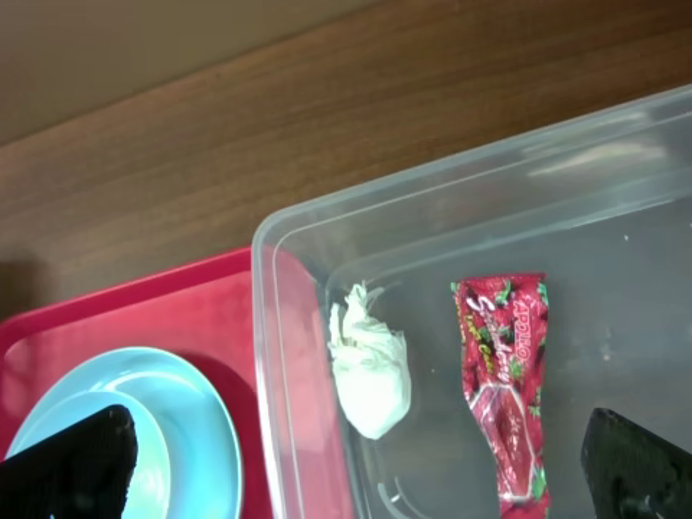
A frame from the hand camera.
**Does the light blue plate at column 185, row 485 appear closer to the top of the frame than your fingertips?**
no

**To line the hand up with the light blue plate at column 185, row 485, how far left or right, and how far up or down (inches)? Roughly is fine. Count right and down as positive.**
[-4, 7]

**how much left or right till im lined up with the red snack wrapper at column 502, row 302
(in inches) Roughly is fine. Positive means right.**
3

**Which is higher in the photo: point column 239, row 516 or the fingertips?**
the fingertips

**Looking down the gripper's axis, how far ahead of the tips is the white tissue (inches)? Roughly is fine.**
6

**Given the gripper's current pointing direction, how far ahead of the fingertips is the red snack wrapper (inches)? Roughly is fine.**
6

